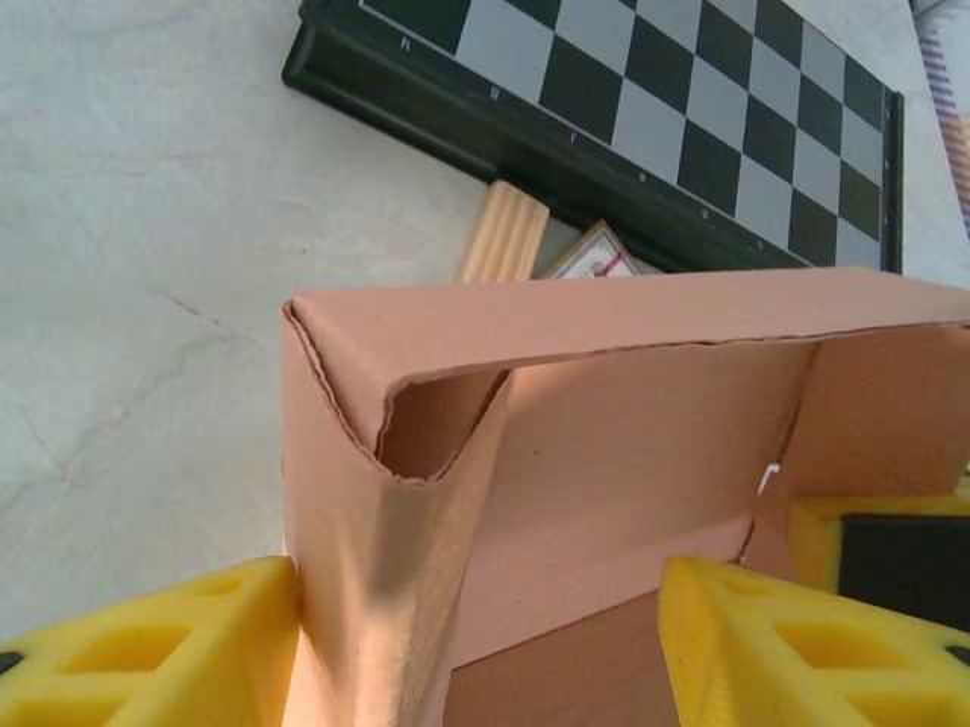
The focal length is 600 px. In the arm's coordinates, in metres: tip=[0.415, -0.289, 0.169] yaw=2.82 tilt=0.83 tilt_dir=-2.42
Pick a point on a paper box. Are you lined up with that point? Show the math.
Paper box: pixel (534, 492)
Where the gripper would land if lowered straight down: (289, 547)
Offset right in the picture ≈ 0.033 m
Offset up in the picture ≈ 0.016 m
Picture right, in the arm's axes = (cos(yaw), sin(yaw)) = (cos(2.82), sin(2.82)) = (-0.949, 0.316)
Picture up, in the arm's axes = (-sin(yaw), cos(yaw)) = (-0.316, -0.949)
Move = offset right × picture right + offset up × picture up = 0.033 × (-0.949, 0.316) + 0.016 × (-0.316, -0.949) = (-0.036, -0.005) m
Goal = tip + move = (0.415, -0.289) + (-0.036, -0.005) = (0.379, -0.294) m
Length of the move = √((-0.036)² + (-0.005)²) = 0.036 m
Lined up (within 0.02 m)? 0.036 ≥ 0.02, so no
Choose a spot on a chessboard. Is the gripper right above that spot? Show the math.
Chessboard: pixel (708, 127)
Where the gripper would land if lowered straight down: (289, 547)
Offset right in the picture ≈ 0.182 m
Offset up in the picture ≈ 0.199 m
Picture right, in the arm's axes = (cos(yaw), sin(yaw)) = (cos(2.82), sin(2.82)) = (-0.949, 0.316)
Picture up, in the arm's axes = (-sin(yaw), cos(yaw)) = (-0.316, -0.949)
Move = offset right × picture right + offset up × picture up = 0.182 × (-0.949, 0.316) + 0.199 × (-0.316, -0.949) = (-0.236, -0.131) m
Goal = tip + move = (0.415, -0.289) + (-0.236, -0.131) = (0.179, -0.420) m
Length of the move = √((-0.236)² + (-0.131)²) = 0.270 m
Lined up (within 0.02 m)? 0.270 ≥ 0.02, so no
